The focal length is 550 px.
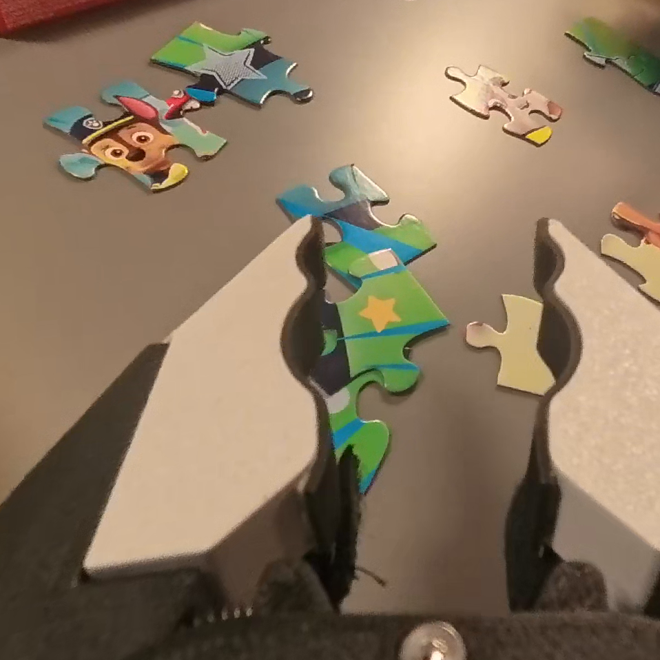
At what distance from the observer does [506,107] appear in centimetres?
29.9

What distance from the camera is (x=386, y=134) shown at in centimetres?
27.7

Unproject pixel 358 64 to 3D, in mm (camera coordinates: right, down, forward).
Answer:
(19, -151, 304)

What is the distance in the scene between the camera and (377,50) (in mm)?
313

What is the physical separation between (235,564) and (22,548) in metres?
0.02

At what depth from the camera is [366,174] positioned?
0.26m

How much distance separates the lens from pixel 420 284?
0.765ft

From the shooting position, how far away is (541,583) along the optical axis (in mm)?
176

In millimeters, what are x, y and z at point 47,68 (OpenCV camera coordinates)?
(-123, -121, 272)

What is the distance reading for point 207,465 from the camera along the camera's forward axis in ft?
0.26

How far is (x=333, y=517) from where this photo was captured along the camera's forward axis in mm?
161

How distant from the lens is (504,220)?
25.6 cm

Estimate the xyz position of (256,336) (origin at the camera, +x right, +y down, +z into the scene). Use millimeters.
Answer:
(-11, 0, 98)
